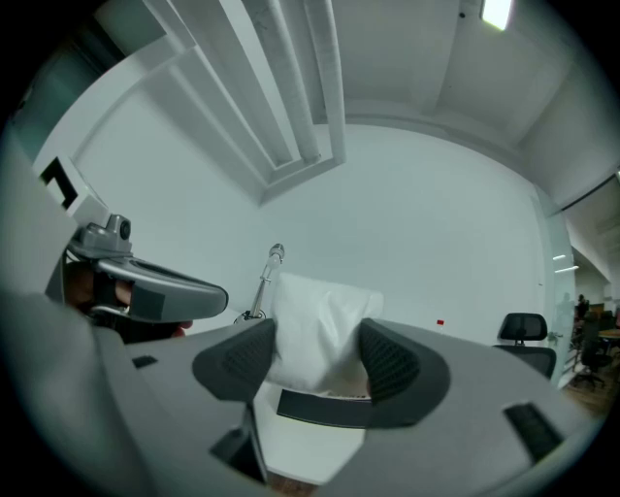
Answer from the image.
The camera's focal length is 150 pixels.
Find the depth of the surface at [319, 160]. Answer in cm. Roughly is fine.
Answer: The surface at [319, 160] sits about 97 centimeters away.
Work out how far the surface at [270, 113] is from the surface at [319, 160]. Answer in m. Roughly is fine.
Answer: ~0.46 meters
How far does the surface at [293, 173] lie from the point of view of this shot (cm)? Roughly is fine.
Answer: I'd estimate 99 centimeters.
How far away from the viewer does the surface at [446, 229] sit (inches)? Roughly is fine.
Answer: That's 26 inches.
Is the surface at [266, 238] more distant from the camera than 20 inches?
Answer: yes
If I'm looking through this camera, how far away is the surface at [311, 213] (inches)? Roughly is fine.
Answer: 34 inches.
